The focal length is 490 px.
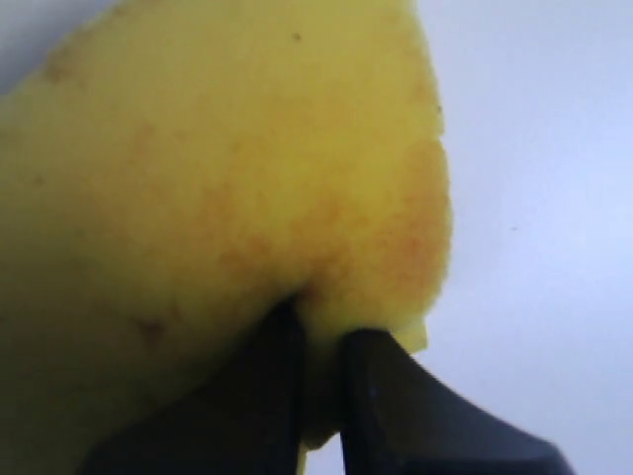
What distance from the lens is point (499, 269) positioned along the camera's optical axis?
0.449 feet

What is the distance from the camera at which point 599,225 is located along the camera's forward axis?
0.444ft

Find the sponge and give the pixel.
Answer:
(219,178)

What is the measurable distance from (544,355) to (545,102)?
0.072 meters

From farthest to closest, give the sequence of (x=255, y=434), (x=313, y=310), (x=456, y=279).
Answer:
(x=456, y=279), (x=313, y=310), (x=255, y=434)

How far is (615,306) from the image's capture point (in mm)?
140

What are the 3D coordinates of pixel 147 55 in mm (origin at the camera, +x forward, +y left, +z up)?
(97, 33, 32)

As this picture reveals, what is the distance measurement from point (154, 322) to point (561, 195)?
10.9 cm

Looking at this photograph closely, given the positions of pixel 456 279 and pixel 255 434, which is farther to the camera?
pixel 456 279

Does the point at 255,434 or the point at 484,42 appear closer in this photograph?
the point at 255,434

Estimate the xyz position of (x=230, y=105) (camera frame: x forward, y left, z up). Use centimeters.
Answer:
(9.8, 1.7, 2.3)

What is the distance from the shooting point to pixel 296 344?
90mm

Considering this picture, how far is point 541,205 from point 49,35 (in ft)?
0.440

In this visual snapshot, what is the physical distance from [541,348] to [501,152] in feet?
0.193

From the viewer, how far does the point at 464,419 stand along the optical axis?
0.213 feet

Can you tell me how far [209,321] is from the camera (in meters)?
0.105

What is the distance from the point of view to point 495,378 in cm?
14.4

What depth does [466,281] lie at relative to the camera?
5.40 inches
